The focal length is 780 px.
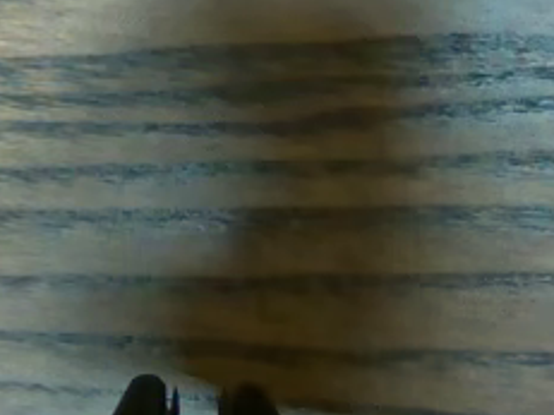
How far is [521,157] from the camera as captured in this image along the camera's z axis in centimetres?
10.2

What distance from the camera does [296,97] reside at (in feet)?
0.34

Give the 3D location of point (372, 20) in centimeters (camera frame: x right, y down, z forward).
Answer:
(1.2, -2.4, 10.0)

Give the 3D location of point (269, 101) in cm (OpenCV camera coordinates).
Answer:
(-0.1, -1.4, 10.3)

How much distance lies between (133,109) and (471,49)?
0.148 ft

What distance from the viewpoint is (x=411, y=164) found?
103mm

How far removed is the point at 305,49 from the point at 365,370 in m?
0.04

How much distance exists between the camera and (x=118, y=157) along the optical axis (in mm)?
106

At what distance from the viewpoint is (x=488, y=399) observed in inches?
4.25

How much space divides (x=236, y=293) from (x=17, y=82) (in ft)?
0.14

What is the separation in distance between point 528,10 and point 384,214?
0.03m

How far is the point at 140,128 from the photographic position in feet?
0.34

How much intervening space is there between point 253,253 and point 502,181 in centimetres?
3.4

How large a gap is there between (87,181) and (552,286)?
0.06 meters

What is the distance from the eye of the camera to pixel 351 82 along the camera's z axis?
102mm

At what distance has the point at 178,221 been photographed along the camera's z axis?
10.7 centimetres

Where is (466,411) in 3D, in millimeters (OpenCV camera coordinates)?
(25, 27, 108)

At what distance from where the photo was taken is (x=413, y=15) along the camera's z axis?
0.328 feet
